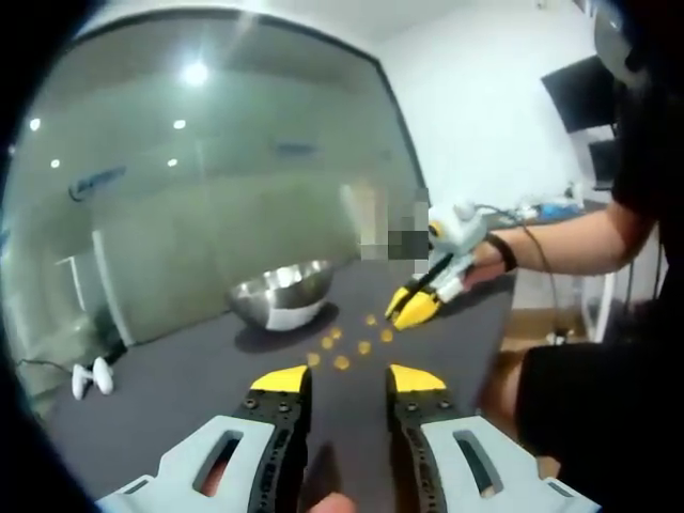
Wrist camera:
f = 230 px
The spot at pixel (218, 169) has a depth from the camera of 64.8 cm.
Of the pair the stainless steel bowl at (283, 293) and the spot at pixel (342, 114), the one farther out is the spot at pixel (342, 114).
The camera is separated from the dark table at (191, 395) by 20.0 cm.
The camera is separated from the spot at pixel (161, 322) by 50.9 cm.
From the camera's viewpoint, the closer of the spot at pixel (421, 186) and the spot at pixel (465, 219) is the spot at pixel (465, 219).
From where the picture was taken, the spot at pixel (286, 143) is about 83.4 cm away.
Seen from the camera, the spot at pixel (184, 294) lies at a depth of 57.1 cm.
